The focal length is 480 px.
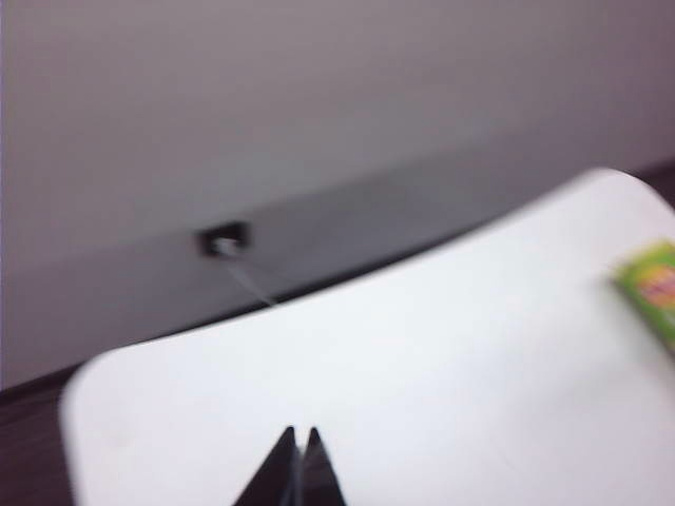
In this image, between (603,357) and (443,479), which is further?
(603,357)

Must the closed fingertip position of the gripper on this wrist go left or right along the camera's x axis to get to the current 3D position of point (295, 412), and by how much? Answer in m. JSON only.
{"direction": "left", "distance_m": 0.038}

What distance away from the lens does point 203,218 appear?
852mm

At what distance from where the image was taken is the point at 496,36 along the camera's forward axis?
0.79m

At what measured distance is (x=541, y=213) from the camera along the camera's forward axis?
60.3 centimetres

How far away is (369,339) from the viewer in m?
0.49

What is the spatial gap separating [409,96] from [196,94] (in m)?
0.35

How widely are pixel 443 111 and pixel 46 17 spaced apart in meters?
0.62

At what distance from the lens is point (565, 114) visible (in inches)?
41.43

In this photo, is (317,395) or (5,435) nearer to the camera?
(317,395)

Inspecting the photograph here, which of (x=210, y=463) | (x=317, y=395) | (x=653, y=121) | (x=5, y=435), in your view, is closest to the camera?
(x=210, y=463)

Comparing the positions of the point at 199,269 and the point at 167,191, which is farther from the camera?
the point at 199,269

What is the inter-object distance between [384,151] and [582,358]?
1.763ft

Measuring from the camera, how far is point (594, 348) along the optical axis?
503 millimetres

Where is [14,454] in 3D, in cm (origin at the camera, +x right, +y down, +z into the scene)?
(-72.0, 43.6, 103.5)

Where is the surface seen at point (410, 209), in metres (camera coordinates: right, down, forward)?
(0.149, -0.105, 1.109)

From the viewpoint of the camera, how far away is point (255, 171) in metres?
0.81

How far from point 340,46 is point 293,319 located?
40.8 centimetres

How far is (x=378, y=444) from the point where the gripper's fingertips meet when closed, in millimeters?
370

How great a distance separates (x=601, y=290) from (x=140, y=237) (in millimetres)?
705

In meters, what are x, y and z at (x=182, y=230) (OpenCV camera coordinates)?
(-0.291, -0.043, 0.855)

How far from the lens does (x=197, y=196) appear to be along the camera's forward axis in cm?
80.4

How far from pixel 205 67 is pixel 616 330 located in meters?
0.58

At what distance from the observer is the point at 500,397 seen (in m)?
0.47

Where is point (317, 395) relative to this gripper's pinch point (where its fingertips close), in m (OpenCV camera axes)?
(-0.018, 0.098, 0.363)

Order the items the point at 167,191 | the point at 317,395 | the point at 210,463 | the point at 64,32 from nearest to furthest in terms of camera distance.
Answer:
the point at 210,463 < the point at 317,395 < the point at 64,32 < the point at 167,191

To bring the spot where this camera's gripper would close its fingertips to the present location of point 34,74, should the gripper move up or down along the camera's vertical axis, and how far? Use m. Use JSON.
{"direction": "up", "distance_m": 0.242}
